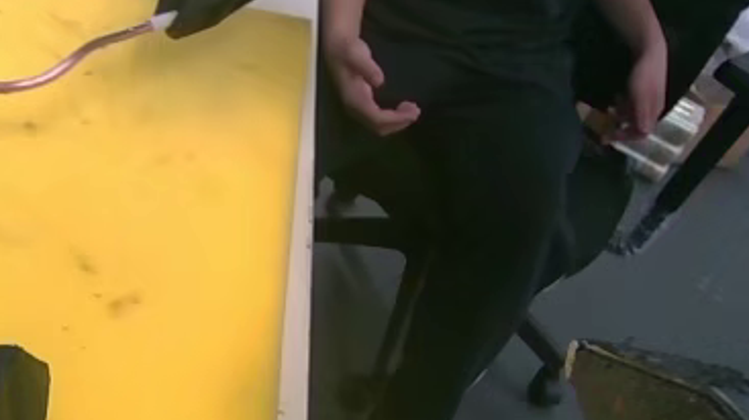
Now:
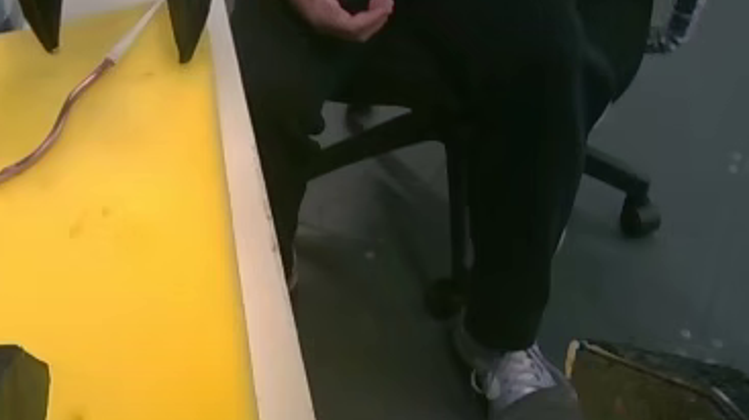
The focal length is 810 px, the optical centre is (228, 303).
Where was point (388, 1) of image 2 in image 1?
[416, 110]
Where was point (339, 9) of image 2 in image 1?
[371, 99]
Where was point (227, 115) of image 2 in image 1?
[307, 125]
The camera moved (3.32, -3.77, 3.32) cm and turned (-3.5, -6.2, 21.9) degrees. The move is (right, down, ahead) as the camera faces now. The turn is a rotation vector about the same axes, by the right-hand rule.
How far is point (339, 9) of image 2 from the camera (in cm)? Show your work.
Match in image 1: (371, 99)
Lens distortion: small
Corrected for the turn = (371, 99) rotated by (3.5, 6.2, -21.9) degrees = (364, -15)
Shift in x = 364 − 339 = 25 px
Pixels from centre = 364 − 228 = 136 px
Depth = (focal length × move right − pixels from centre × move ahead) ÷ shift = (810 × 3.32 − 136 × 3.32) ÷ 25 = (2689.2 − 451.52) ÷ 25 = 2237.68 ÷ 25 = 89.5 cm
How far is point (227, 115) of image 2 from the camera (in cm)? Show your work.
Match in image 1: (307, 125)
Lens distortion: small
Corrected for the turn = (307, 125) rotated by (3.5, 6.2, -21.9) degrees = (312, 37)
Shift in x = 312 − 227 = 85 px
Pixels from centre = 312 − 228 = 84 px
Depth = (focal length × move right − pixels from centre × move ahead) ÷ shift = (810 × 3.32 − 84 × 3.32) ÷ 85 = (2689.2 − 278.88) ÷ 85 = 2410.32 ÷ 85 = 28.4 cm
